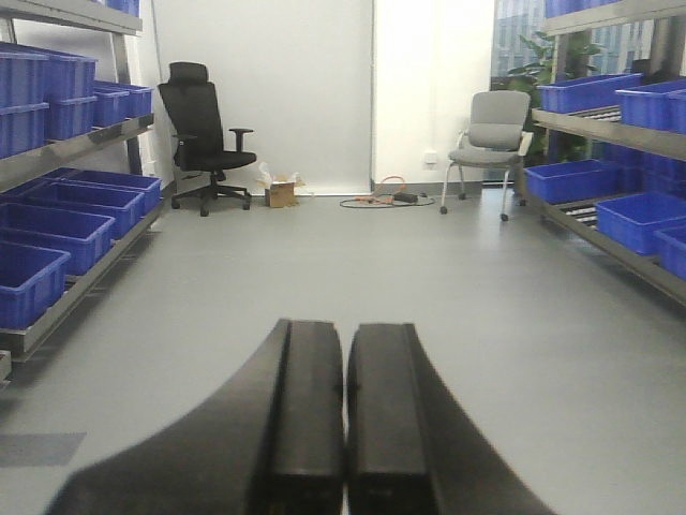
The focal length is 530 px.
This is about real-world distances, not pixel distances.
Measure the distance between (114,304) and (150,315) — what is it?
0.802ft

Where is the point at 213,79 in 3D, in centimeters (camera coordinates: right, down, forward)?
(-87.4, -115.2, 397.3)

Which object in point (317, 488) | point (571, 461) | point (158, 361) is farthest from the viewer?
point (158, 361)

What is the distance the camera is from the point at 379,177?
417.2cm

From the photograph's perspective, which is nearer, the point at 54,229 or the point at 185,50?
the point at 54,229

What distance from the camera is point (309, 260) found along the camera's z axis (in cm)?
288.8

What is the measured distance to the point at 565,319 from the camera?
2.184m

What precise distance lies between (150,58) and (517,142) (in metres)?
2.645

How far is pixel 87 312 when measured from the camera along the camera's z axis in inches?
90.59

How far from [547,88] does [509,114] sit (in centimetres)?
64.4

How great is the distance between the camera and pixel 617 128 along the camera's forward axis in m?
2.446

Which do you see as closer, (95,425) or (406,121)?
(95,425)

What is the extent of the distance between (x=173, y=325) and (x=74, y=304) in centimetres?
37.7

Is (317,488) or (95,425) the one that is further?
(95,425)

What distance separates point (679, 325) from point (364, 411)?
2.474 meters

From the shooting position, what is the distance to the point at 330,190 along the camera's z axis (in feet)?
13.953

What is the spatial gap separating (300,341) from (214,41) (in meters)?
4.145

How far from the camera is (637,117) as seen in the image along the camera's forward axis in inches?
90.71

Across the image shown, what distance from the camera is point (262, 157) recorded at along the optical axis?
413.8cm

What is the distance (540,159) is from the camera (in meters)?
3.744

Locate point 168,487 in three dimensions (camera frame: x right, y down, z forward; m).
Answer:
(-0.019, 0.029, 0.061)

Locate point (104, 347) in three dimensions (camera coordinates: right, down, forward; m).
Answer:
(-0.854, 0.428, 2.013)

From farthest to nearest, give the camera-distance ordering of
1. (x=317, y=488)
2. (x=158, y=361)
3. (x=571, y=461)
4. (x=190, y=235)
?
(x=190, y=235)
(x=158, y=361)
(x=571, y=461)
(x=317, y=488)
